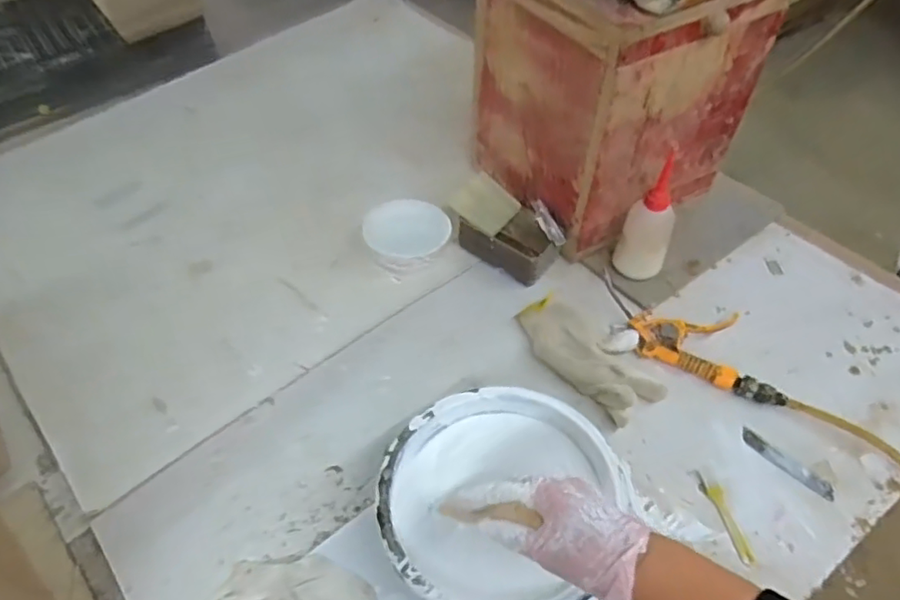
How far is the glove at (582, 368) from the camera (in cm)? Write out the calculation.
Edges: (534, 301), (654, 402)
True span ≈ 18.6 cm
Span in the image = sqrt((654 - 534)^2 + (402 - 301)^2) = 157 px
Focal length ≈ 610 px
Depth = focal length * true span / span in the image = 610 * 18.6 / 157 = 72.3 cm
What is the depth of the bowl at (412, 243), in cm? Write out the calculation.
Edges: (361, 231), (452, 231)
True span ≈ 12.3 cm
Span in the image = 452 - 361 = 91 px
Depth = focal length * true span / span in the image = 610 * 12.3 / 91 = 82.5 cm
